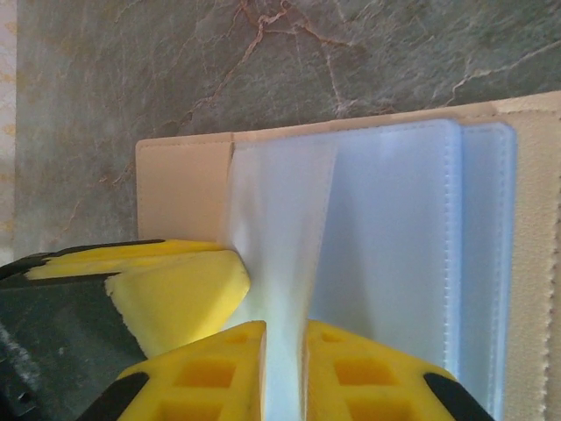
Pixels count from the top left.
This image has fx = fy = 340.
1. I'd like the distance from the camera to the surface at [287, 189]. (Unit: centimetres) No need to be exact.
It's about 12 centimetres away.
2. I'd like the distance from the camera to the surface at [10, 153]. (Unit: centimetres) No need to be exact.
It's about 49 centimetres away.
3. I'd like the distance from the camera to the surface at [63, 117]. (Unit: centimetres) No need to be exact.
It's about 30 centimetres away.
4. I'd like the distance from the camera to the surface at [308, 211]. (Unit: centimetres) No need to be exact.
It's about 11 centimetres away.
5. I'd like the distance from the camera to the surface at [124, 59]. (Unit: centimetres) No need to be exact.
It's about 21 centimetres away.
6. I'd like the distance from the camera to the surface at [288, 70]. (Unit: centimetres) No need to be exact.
It's about 12 centimetres away.
